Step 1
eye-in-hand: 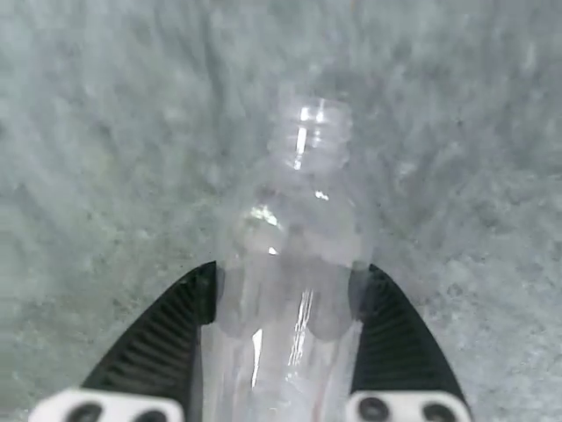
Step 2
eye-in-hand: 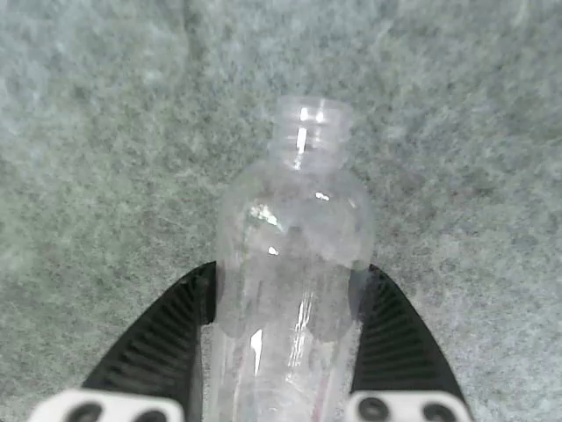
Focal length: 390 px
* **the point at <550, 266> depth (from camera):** 5.1 inches
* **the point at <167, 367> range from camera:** 3.3 inches
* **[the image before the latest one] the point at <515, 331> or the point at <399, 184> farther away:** the point at <515, 331>
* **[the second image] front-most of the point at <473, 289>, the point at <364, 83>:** the point at <364, 83>
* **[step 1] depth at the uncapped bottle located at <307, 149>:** 4.3 inches
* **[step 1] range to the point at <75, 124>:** 4.5 inches
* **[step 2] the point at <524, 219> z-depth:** 4.8 inches
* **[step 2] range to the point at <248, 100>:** 4.3 inches
